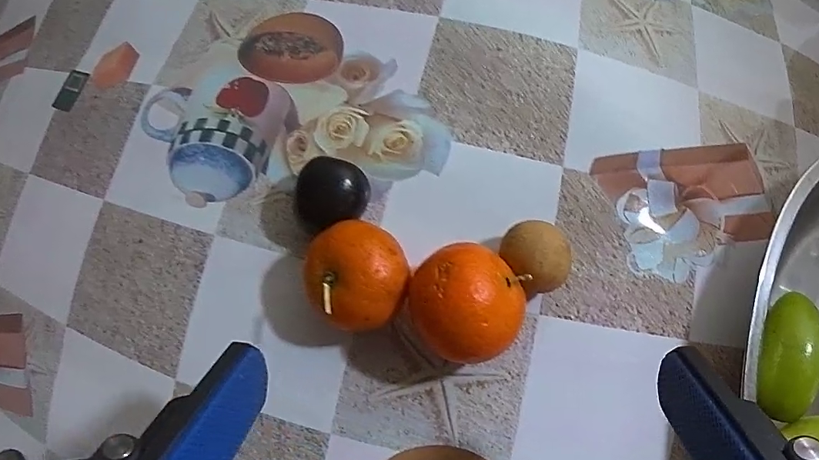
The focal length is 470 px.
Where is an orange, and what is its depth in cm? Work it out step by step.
Pixel: (465, 299)
Edges: (430, 256), (502, 351)
Size in pixels = √((502 - 430)² + (351 - 256)²) = 119 px
Physical size ≈ 3.8 cm
Distance = focal length · physical size / size in pixels = 470 · 3.8 / 119 = 15.0 cm
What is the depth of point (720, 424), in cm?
7.7
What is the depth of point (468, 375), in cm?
16.6
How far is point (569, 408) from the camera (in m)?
0.16
